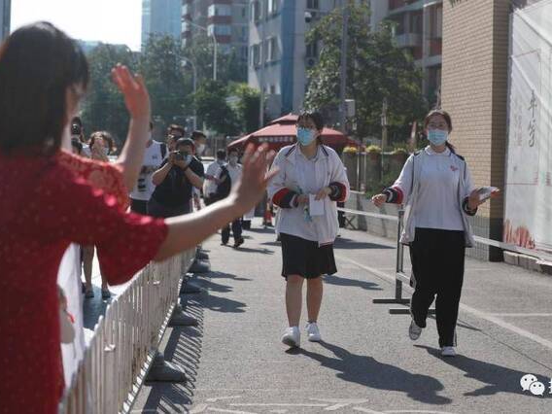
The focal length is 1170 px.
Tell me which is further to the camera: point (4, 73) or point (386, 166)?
point (386, 166)

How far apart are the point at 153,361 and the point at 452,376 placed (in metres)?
1.98

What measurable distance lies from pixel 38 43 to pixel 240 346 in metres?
6.33

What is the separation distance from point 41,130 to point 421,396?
4.64 metres

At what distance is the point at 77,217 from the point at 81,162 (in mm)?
275

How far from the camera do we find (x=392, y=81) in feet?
157

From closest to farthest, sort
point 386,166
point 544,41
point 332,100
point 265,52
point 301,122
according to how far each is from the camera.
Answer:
point 301,122 < point 544,41 < point 386,166 < point 332,100 < point 265,52

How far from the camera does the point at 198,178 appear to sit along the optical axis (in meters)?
12.6

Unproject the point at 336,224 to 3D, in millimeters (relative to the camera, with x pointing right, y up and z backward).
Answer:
(480, -134, -9253)

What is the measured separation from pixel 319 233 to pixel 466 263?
852cm

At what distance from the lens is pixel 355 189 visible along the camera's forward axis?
29.5 meters

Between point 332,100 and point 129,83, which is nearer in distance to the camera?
point 129,83

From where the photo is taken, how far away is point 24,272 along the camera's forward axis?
279 centimetres

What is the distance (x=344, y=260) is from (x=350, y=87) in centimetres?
3093

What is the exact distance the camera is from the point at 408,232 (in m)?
8.82

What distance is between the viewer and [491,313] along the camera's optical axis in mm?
11228

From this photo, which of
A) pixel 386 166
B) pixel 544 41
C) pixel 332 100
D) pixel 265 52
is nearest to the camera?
pixel 544 41

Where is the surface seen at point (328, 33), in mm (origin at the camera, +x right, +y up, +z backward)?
(1982, 6491, -43856)

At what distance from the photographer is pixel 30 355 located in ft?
9.28

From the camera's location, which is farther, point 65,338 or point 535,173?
point 535,173

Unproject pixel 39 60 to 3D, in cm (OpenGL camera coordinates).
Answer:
(-58, 36, -287)

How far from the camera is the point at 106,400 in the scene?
4.60m

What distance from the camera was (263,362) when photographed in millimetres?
8236
